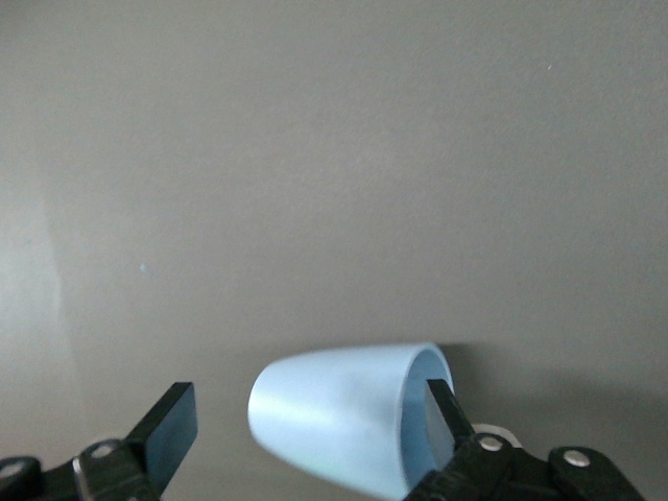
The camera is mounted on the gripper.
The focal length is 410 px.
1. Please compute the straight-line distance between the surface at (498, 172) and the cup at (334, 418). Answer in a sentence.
The distance from the surface at (498, 172) to the cup at (334, 418) is 15 cm.
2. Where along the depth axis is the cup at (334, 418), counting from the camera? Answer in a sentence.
In this image, the depth of the cup at (334, 418) is roughly 19 cm.
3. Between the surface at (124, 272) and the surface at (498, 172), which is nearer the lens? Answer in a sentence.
Of the surface at (124, 272) and the surface at (498, 172), the one nearer the lens is the surface at (498, 172).
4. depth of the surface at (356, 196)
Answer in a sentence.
The depth of the surface at (356, 196) is 25 cm.
